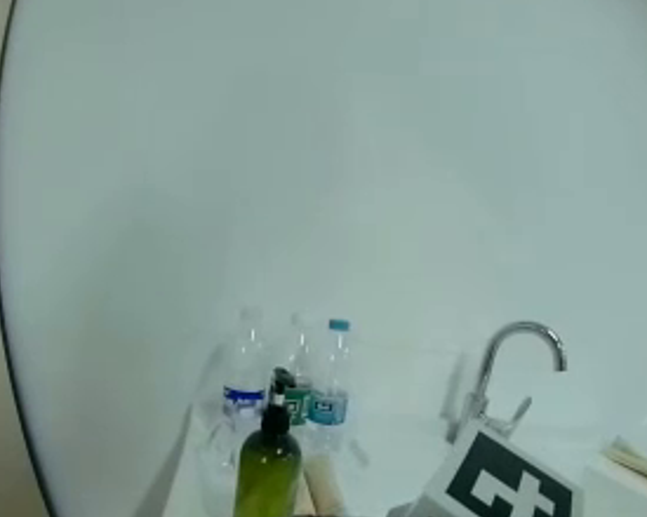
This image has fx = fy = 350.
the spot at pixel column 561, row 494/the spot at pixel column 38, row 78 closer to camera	the spot at pixel column 561, row 494
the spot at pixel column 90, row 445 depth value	49.1 cm
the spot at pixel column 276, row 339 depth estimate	52.8 cm
